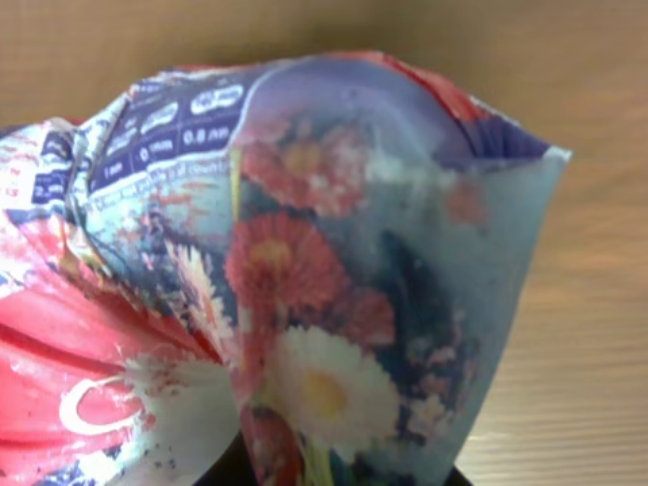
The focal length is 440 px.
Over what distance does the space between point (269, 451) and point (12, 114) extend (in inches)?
7.81

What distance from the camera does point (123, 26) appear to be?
187 mm

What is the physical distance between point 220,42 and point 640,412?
228 millimetres

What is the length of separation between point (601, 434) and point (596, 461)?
0.01m

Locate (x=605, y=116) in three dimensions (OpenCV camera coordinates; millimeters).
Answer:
(113, -51, 174)

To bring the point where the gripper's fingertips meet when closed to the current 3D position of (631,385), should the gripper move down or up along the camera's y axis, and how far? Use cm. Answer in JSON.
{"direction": "down", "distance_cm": 2.3}

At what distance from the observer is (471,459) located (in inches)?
6.92

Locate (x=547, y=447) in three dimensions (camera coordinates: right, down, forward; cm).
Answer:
(9.0, 8.3, 17.4)

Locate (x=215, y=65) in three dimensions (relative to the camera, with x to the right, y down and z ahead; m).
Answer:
(-0.046, -0.074, 0.184)

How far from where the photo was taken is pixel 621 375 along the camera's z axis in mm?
173

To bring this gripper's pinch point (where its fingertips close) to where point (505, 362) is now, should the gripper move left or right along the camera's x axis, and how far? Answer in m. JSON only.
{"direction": "right", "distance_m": 0.073}

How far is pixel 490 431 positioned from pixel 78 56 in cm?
23.3

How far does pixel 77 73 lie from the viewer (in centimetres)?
18.7

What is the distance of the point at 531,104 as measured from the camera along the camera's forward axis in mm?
176

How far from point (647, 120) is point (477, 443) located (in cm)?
14.7

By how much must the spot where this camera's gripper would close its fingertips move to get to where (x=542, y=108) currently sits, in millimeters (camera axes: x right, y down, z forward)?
(88, -88, 81)

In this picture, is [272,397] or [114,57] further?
[114,57]

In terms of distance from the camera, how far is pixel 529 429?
17.5 cm

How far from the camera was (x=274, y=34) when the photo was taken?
0.599 feet

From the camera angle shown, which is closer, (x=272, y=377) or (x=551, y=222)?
(x=272, y=377)

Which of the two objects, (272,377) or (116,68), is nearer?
(272,377)

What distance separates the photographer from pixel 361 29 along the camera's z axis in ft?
0.59

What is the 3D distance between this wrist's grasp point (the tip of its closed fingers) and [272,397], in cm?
2.7

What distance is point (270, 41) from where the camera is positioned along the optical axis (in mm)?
183

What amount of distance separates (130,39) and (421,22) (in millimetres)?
123
